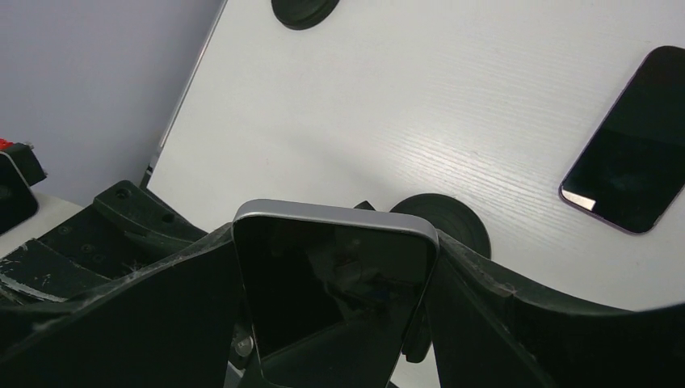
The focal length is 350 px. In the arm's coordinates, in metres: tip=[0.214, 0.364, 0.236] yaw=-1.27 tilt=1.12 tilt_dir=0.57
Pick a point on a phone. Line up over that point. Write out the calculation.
Phone: at (336, 262)
Where the gripper would land: (334, 235)
Gap right in the picture: about 0.014 m
Gap up in the picture: about -0.011 m
Picture right, in the arm's axes = (cos(yaw), sin(yaw)) = (cos(-1.27), sin(-1.27)) = (0.296, -0.955)
Picture up, in the arm's axes = (-sin(yaw), cos(yaw)) = (0.955, 0.296)
Move = gap right * picture right + gap up * picture up = 0.014 * (0.296, -0.955) + (-0.011) * (0.955, 0.296) = (-0.006, -0.017) m
New position = tip + move = (0.214, 0.364) + (-0.006, -0.017) = (0.208, 0.347) m
Distance to move = sqrt((-0.006)^2 + (-0.017)^2) = 0.018 m
Lined up already (within 0.02 m)? 0.018 < 0.02, so yes
